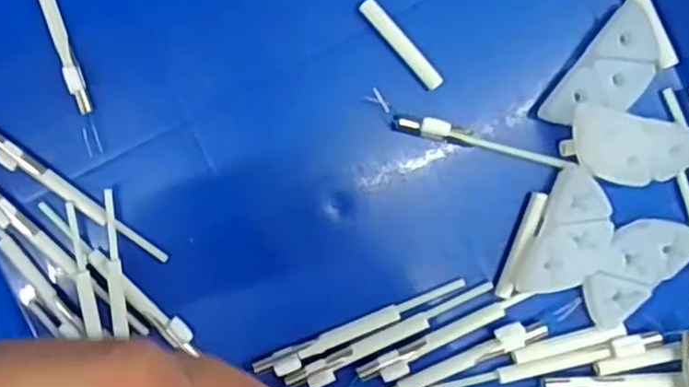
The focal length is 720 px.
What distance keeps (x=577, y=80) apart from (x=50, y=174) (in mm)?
160

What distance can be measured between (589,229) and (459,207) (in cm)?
3.7

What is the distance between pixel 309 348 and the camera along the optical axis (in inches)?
8.96

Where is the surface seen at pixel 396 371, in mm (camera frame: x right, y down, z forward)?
(15, 55, 231)

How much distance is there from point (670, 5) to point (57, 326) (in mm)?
208

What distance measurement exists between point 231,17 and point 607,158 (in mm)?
117

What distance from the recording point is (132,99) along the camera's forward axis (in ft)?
0.717

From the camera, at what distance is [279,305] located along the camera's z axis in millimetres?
229

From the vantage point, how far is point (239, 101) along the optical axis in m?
0.226

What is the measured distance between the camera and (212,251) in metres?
0.227

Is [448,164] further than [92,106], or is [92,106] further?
[448,164]

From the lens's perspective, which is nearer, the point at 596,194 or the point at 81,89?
the point at 81,89

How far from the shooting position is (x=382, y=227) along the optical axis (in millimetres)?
233

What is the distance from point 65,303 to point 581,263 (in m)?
0.157

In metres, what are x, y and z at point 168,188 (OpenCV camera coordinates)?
(-0.056, -0.002, 0.223)

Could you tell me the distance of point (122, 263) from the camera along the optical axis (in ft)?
0.716

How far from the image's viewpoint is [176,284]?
22.4 cm

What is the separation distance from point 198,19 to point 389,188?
0.259 feet

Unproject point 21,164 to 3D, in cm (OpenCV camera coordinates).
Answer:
(-10.1, -0.9, 21.1)

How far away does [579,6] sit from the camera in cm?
23.9
